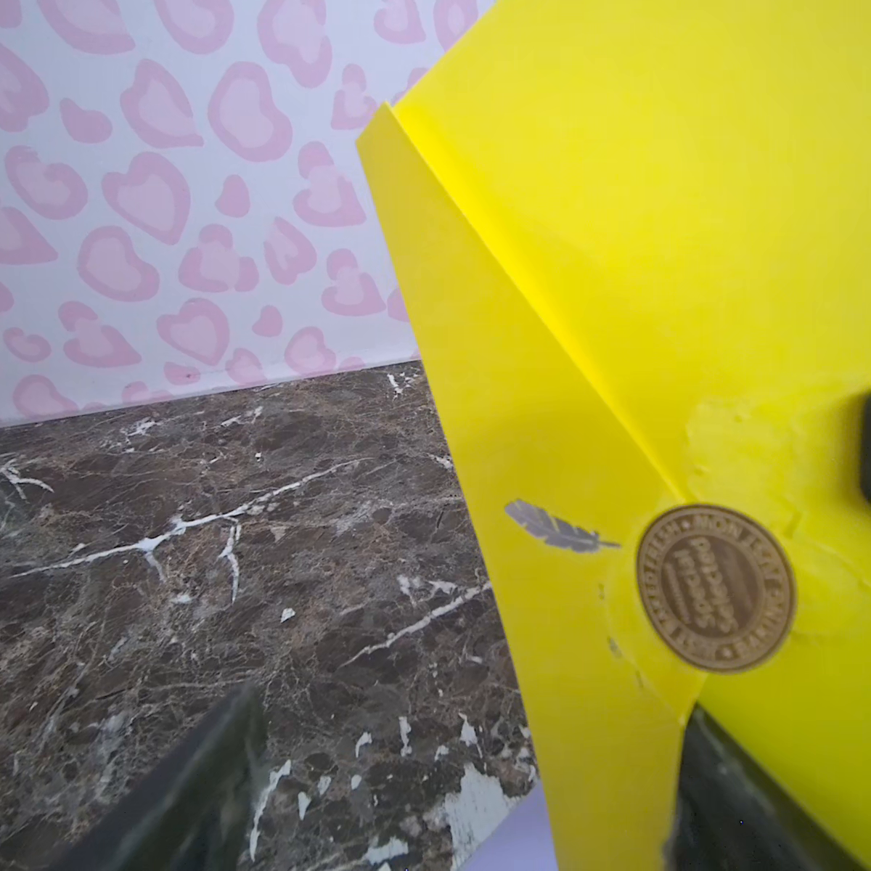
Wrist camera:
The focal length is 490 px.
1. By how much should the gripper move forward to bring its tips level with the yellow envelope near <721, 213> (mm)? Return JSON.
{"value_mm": 11}
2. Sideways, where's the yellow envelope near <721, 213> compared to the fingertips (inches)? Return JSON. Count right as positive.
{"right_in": 1.5}
